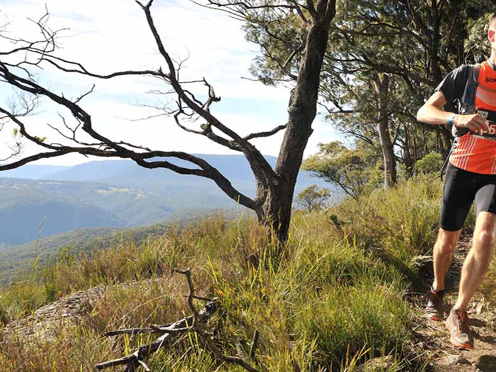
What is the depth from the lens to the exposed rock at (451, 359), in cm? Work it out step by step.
Opposite edges: (437, 361), (468, 361)
Actual size across the line of sight: about 17.6 cm
Size in the image = 468 - 437 = 31 px
Focal length: about 460 px
Distance from the camera = focal length * actual size / size in the image = 460 * 17.6 / 31 = 261.2 cm
